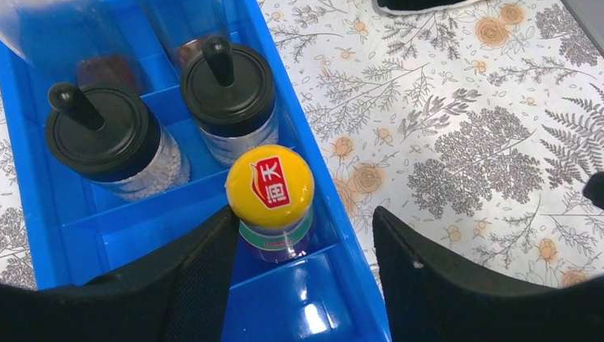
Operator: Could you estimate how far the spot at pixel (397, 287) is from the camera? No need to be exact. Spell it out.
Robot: eleven centimetres
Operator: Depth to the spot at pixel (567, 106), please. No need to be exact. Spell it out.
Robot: thirty-eight centimetres
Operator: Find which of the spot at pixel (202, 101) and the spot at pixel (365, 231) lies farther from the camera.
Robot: the spot at pixel (365, 231)
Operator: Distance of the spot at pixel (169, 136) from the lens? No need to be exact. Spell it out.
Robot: twenty-seven centimetres
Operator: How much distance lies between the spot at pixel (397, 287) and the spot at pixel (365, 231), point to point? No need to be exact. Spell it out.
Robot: twenty-two centimetres
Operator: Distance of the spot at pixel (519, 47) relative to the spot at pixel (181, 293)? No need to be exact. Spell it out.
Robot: forty-five centimetres
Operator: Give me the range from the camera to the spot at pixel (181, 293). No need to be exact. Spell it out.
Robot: eight centimetres
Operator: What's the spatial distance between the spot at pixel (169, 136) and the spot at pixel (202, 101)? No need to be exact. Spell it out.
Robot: six centimetres
